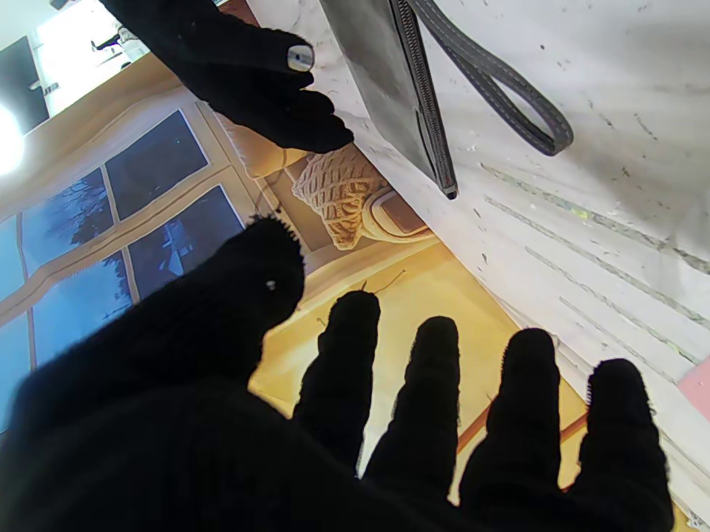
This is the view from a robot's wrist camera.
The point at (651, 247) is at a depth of 20 cm.
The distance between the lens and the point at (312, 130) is 32 cm.
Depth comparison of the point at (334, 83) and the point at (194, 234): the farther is the point at (194, 234).
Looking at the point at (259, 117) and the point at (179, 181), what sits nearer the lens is the point at (259, 117).
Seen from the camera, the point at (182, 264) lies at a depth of 73 cm.
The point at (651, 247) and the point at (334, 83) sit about 53 cm from each other.
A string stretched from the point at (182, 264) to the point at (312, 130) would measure 50 cm.
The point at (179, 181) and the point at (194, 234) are 15 cm apart.
